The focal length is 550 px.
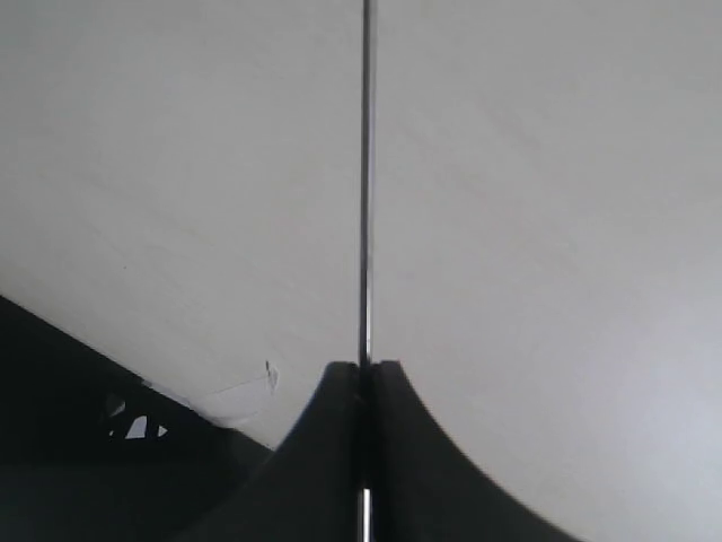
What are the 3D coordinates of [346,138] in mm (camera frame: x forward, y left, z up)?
(252, 6, 50)

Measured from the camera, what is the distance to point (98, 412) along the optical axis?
285 millimetres

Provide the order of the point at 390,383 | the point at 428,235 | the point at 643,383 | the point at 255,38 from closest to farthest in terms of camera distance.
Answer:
the point at 390,383, the point at 255,38, the point at 428,235, the point at 643,383

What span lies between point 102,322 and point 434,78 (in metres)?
0.195

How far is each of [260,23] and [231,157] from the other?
5.9cm

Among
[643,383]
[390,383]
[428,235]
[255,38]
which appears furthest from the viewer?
[643,383]

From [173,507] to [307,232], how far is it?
0.548 feet

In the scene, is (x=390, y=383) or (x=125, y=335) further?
(x=125, y=335)

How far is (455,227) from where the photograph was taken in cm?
26.3

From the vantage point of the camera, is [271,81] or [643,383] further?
[643,383]

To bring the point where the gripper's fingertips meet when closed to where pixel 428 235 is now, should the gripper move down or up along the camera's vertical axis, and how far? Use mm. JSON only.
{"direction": "up", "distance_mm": 40}

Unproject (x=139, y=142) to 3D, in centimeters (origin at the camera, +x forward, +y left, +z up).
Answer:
(25.1, 9.9, 4.7)

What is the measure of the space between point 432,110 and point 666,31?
0.106 meters

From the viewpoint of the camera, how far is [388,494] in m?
0.074

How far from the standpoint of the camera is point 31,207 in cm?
25.8

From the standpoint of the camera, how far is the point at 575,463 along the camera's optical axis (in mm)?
299

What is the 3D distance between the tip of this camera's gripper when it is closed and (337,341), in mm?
158

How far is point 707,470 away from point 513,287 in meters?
0.154

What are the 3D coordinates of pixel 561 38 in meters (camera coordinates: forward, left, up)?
(0.243, -0.088, 0.091)

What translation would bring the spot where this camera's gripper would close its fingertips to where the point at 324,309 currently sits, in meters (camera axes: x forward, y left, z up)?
(0.153, 0.019, 0.004)

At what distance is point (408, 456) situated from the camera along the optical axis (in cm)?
8.0

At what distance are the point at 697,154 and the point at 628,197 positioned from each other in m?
0.035

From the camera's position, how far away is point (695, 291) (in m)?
0.275

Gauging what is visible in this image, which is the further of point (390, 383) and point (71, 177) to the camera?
point (71, 177)

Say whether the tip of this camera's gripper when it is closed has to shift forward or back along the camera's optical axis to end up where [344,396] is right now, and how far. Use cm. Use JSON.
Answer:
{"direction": "back", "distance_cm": 2.2}

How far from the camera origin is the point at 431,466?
77 mm

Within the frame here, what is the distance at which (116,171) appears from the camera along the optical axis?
25.4 centimetres
